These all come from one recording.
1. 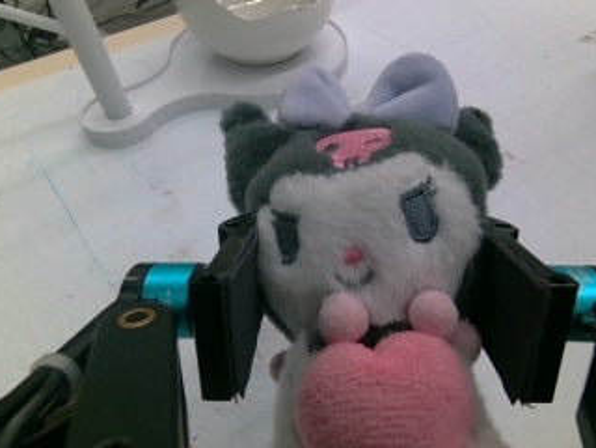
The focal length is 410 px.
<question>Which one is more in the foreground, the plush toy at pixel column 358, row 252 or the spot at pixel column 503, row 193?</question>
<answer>Closer: the plush toy at pixel column 358, row 252</answer>
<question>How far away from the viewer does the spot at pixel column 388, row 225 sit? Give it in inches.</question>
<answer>Depth: 3 inches.</answer>
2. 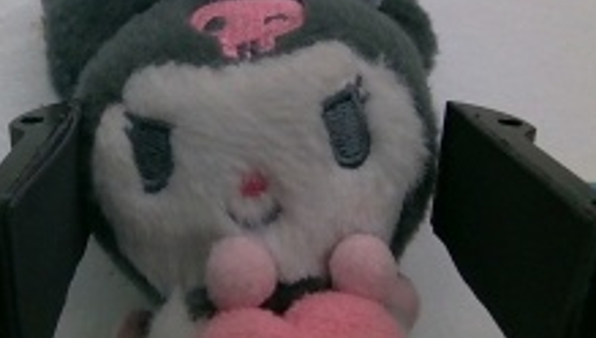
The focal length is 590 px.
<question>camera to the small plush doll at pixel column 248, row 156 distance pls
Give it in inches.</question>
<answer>The small plush doll at pixel column 248, row 156 sits about 3 inches away.</answer>
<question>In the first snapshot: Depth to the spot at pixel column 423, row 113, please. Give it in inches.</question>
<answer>Roughly 4 inches.</answer>
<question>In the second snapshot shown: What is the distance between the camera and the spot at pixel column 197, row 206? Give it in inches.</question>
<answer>Its depth is about 3 inches.</answer>
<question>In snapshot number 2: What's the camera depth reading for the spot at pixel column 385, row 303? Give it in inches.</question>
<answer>Approximately 3 inches.</answer>
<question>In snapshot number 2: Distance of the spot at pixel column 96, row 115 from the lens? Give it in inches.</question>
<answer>Estimated at 3 inches.</answer>
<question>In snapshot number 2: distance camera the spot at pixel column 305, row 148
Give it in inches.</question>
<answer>It's about 3 inches away.</answer>
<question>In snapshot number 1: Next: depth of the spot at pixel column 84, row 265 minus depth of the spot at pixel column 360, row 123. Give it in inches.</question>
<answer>I'd say 6 inches.</answer>
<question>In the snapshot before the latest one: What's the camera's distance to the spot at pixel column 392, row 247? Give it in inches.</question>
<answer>The spot at pixel column 392, row 247 sits about 3 inches away.</answer>
